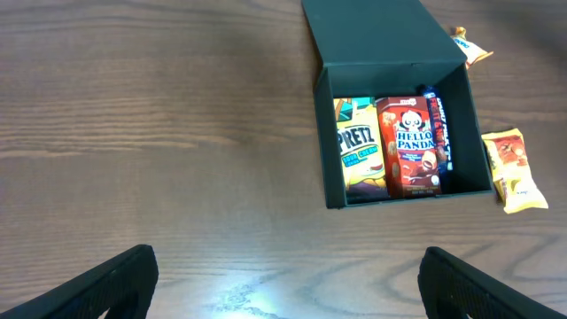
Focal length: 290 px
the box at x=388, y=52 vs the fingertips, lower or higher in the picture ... Higher
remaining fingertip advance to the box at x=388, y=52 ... 34 centimetres
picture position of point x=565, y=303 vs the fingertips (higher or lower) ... Lower
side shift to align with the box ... Right by 14 centimetres
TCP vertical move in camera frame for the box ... Up
